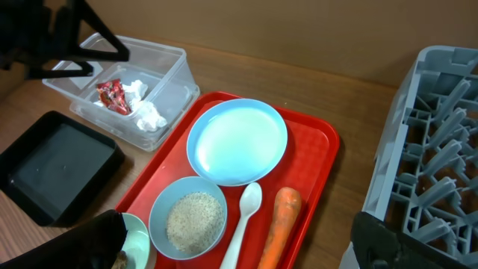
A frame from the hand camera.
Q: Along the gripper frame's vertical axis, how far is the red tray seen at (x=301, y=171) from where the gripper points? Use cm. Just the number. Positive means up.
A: -14.9
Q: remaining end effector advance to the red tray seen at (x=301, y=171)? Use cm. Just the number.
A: 26.5
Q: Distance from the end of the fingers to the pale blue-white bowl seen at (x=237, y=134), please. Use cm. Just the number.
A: 36.9
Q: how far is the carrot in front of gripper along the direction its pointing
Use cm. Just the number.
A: 19.7
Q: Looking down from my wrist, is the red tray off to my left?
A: Nope
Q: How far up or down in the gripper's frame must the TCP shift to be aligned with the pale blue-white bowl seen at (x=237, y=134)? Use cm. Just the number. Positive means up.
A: -12.2
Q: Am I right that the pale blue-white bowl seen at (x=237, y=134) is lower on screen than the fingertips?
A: Nope
